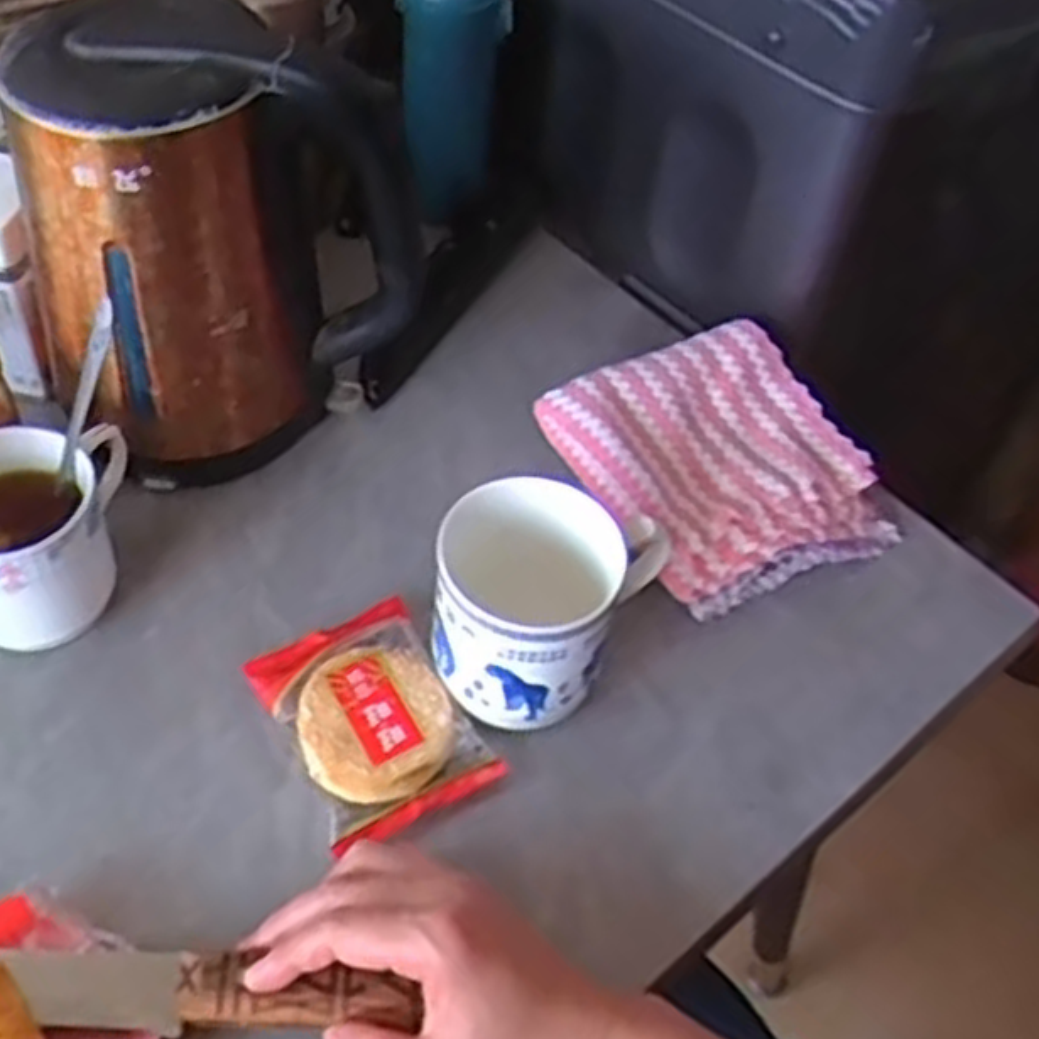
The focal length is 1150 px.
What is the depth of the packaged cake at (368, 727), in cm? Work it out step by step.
Endpoints: (315, 631), (412, 825)
Actual span ≈ 10.6 cm
Apparent span = √((412 - 315)² + (825 - 631)²) = 217 px
Depth = focal length × actual span / apparent span = 1150 × 10.6 / 217 = 56.2 cm
